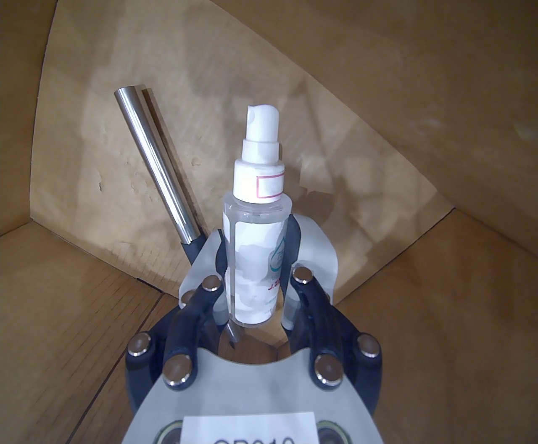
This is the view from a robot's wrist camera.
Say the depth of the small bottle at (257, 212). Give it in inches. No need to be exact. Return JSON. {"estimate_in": 4}
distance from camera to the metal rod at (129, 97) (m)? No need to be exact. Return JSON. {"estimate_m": 0.11}
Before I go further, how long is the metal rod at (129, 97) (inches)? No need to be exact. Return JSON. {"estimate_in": 4}
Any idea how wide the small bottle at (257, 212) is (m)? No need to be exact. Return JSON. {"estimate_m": 0.03}
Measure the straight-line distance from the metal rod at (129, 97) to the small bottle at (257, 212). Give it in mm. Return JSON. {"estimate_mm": 104}
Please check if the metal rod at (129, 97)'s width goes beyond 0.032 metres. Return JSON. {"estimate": false}
